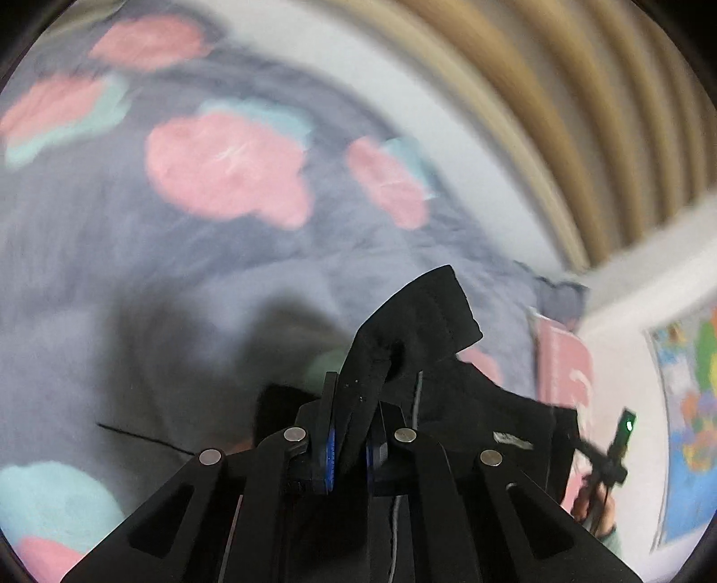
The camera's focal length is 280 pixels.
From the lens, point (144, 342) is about 7in away.
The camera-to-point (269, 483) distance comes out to 2in.
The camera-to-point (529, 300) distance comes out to 32in.
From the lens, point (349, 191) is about 17in away.
